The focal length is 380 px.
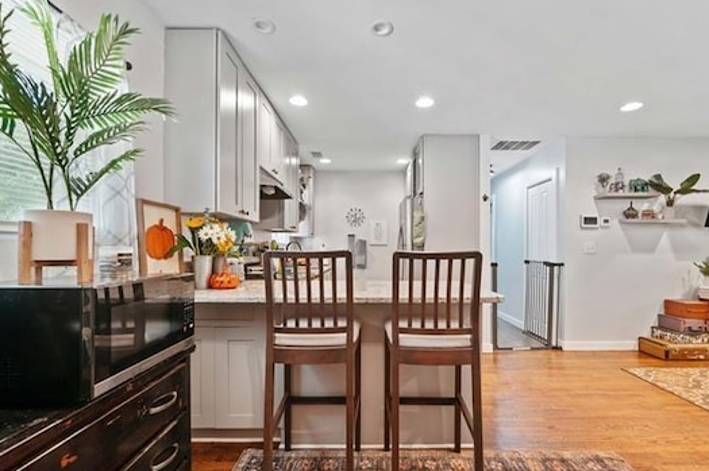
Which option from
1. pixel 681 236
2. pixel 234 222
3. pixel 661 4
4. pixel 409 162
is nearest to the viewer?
pixel 661 4

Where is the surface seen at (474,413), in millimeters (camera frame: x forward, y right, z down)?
(1582, 518, 766)

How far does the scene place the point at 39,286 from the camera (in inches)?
40.9

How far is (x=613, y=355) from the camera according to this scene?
403 centimetres

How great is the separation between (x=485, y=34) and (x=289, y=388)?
2.44m

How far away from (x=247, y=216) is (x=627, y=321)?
4.39 metres

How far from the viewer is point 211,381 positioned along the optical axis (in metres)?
2.27

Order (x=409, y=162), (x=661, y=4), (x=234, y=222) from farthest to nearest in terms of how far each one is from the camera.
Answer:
(x=409, y=162) → (x=234, y=222) → (x=661, y=4)

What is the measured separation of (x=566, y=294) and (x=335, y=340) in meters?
3.69

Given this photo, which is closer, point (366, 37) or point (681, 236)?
point (366, 37)

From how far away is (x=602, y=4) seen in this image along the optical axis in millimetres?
2050

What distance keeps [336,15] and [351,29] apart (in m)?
0.15

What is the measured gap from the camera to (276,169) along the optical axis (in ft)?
12.3

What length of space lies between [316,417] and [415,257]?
1.27 metres

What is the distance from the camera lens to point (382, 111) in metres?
3.75

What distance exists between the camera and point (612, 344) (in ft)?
14.0

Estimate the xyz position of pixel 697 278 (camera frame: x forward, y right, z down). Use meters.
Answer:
(4.29, 4.07, 0.51)

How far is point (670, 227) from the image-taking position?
4.33 metres

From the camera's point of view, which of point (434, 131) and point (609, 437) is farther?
point (434, 131)

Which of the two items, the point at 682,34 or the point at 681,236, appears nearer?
the point at 682,34

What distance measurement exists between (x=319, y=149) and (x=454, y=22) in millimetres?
3162

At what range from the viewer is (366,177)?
673cm

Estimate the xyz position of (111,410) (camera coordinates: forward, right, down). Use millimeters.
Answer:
(1130, -705, 512)
